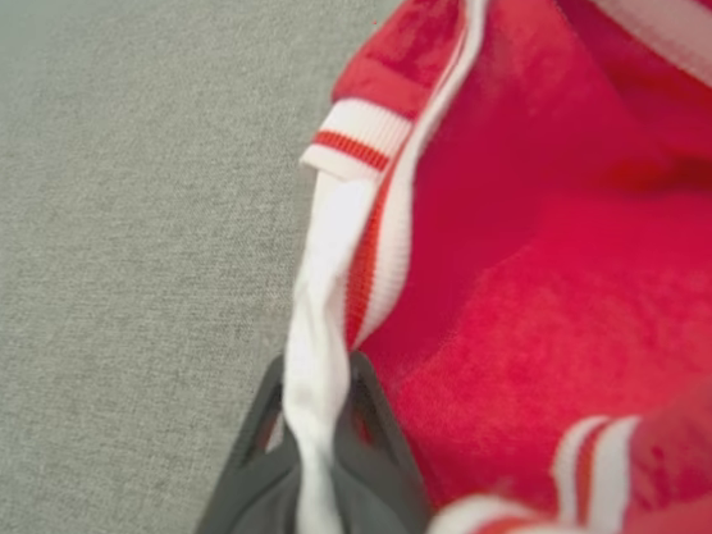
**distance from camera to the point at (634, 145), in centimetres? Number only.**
12.9

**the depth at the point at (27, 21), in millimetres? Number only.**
440

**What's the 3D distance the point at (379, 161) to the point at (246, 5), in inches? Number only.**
8.3

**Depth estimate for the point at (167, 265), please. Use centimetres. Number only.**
20.6

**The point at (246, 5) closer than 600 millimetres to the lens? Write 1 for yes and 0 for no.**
1

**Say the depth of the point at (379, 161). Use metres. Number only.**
0.113

